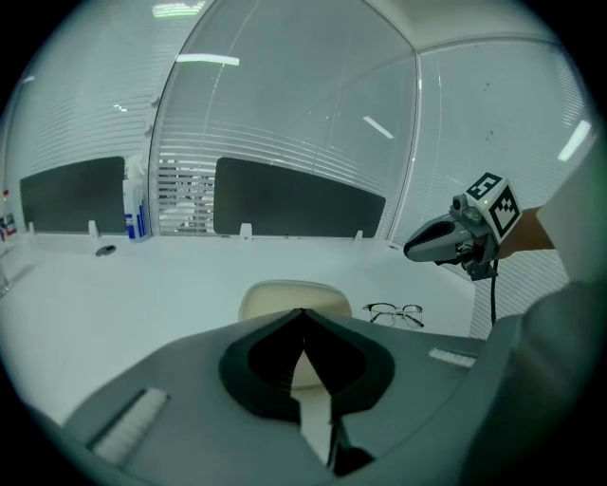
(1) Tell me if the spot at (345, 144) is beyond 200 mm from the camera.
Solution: Yes
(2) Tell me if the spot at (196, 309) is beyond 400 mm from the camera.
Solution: No
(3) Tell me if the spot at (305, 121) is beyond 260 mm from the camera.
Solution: Yes
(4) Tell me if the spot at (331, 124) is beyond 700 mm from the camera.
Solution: No
